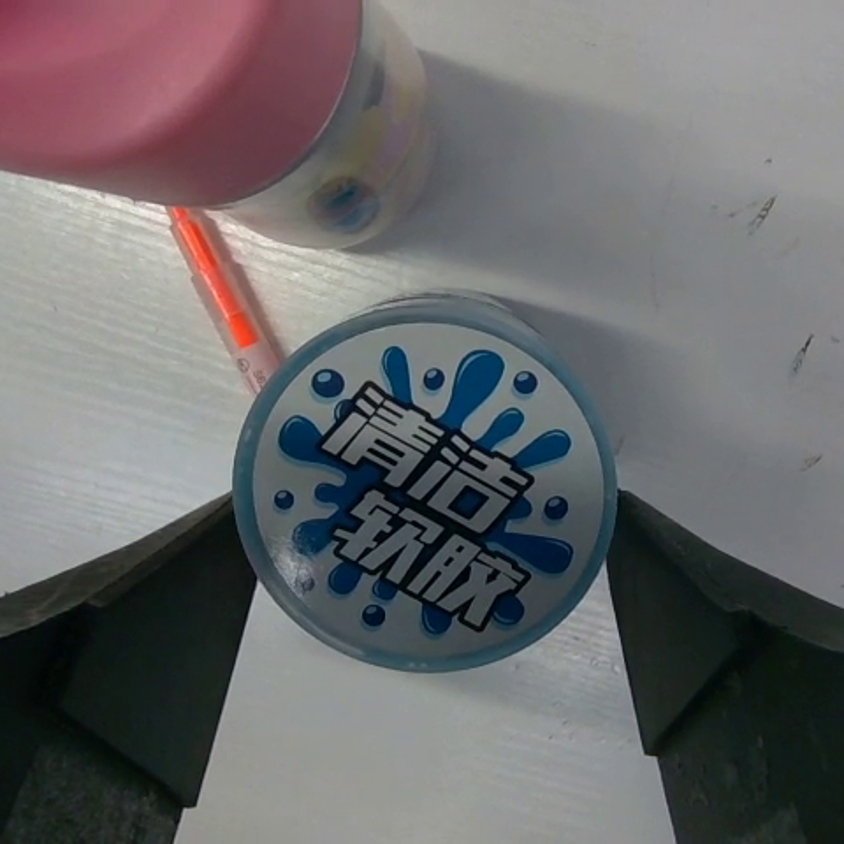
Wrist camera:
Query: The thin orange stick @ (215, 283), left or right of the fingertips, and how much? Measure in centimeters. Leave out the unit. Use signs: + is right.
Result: -5.5
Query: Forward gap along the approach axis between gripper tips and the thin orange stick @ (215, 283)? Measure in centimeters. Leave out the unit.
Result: 5.5
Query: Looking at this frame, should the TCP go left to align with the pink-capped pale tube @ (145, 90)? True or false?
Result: True
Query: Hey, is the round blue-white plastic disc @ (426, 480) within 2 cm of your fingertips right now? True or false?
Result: False
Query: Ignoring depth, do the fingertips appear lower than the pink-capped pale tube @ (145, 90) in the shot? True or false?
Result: True
